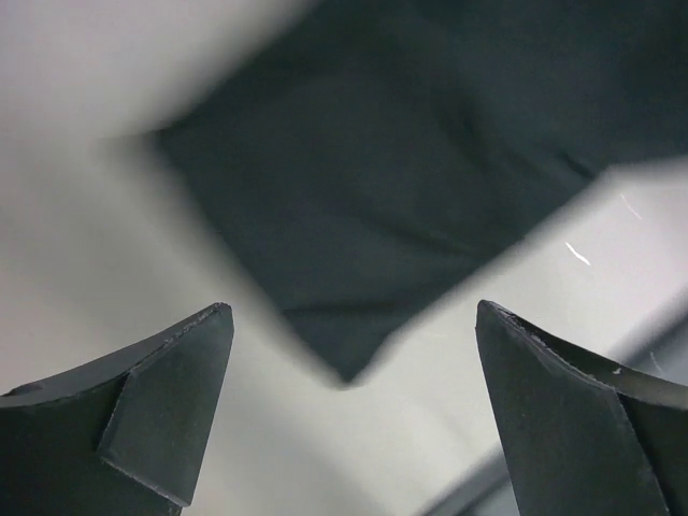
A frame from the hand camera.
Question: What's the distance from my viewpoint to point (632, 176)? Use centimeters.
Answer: 34.8 cm.

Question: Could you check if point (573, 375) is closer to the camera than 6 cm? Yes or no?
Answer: No.

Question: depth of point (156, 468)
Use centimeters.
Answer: 9.4 cm.

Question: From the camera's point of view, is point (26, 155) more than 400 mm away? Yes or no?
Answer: No.

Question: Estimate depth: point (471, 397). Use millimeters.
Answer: 367 mm.

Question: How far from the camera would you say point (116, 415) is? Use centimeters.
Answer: 7.8 cm.

